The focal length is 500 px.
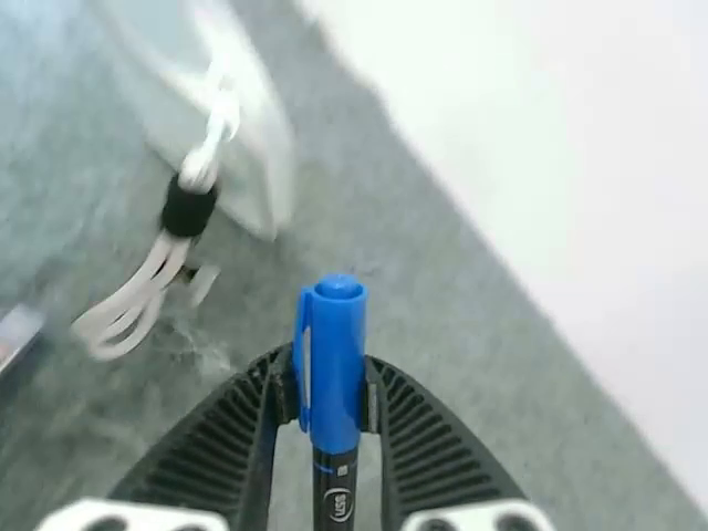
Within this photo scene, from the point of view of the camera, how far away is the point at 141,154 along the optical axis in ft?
1.167

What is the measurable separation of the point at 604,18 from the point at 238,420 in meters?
0.419

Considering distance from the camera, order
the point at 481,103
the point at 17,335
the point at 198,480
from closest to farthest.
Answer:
the point at 198,480 → the point at 17,335 → the point at 481,103

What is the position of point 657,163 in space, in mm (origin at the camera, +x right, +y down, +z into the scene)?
(228, -80, 390)

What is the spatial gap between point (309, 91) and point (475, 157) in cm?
17.5

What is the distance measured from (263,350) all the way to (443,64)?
0.312 metres

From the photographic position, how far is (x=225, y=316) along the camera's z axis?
32.4 cm

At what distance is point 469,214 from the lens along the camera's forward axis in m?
0.502

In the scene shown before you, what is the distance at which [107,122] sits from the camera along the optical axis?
35.6cm

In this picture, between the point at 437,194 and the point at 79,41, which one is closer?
the point at 79,41

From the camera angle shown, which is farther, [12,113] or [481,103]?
[481,103]

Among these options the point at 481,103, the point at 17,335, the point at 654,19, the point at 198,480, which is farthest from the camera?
the point at 481,103

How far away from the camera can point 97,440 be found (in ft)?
0.836

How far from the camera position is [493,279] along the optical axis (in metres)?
0.482

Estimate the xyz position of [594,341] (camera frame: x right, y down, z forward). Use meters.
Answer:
(0.215, 0.070, 0.468)

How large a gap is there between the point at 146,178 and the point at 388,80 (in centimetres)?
26.9

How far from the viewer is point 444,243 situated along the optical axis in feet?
1.556

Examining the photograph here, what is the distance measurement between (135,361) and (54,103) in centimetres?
19.4

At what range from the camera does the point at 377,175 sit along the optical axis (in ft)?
1.568

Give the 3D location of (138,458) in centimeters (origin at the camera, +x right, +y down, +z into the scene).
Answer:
(-11.7, 10.0, 26.0)

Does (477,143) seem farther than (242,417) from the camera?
Yes

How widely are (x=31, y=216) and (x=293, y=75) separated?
0.283m

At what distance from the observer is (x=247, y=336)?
32.4 cm
